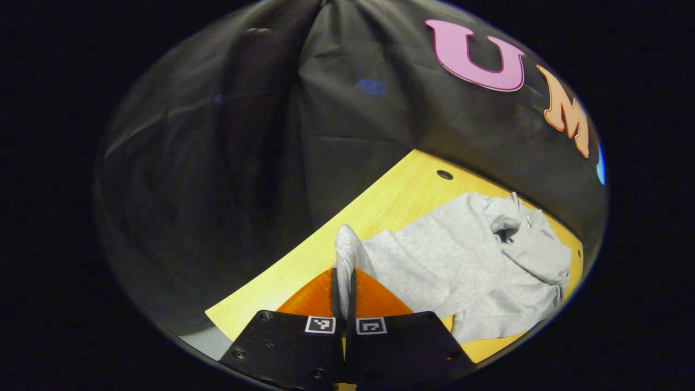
What's the as-the-crow-flies distance from the point at (304, 263) to the point at (240, 112) in mm? A rough figure will do.
The distance is about 400 mm.
From the camera's viewpoint, is the point at (438, 299) closer in than the point at (471, 96)?
yes
The point at (408, 185) — depth in mm? A rough figure will do.
Close to 404 mm.
Depth reading at the point at (304, 263) in mm? A rough figure will do.
Estimated at 215 mm.
Which one's further back, the point at (205, 245) or the point at (222, 287)?
The point at (222, 287) is deeper.
